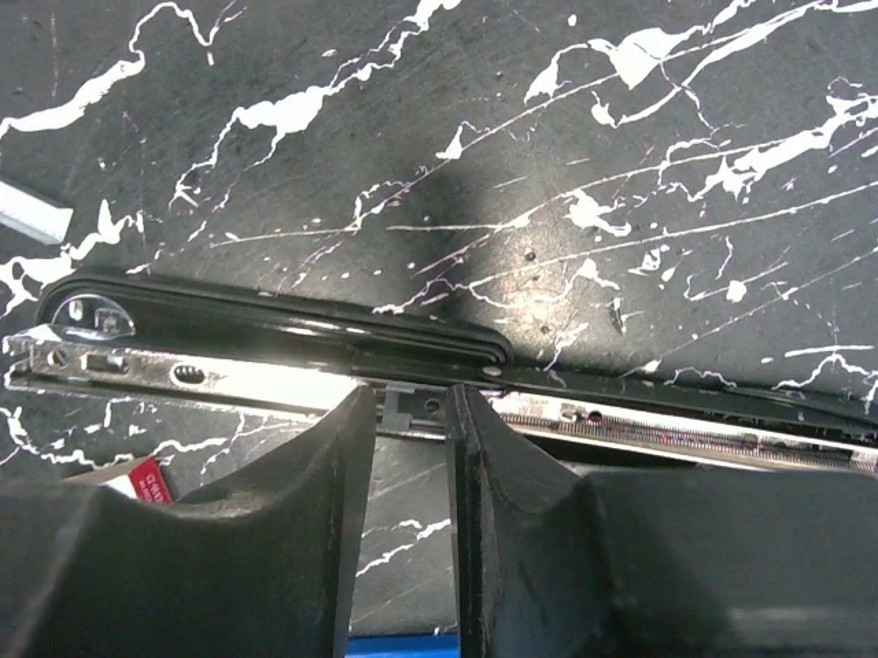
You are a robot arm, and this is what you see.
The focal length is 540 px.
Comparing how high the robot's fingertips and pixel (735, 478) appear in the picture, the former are higher.
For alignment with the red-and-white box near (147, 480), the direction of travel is left.
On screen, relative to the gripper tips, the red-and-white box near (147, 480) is lower.
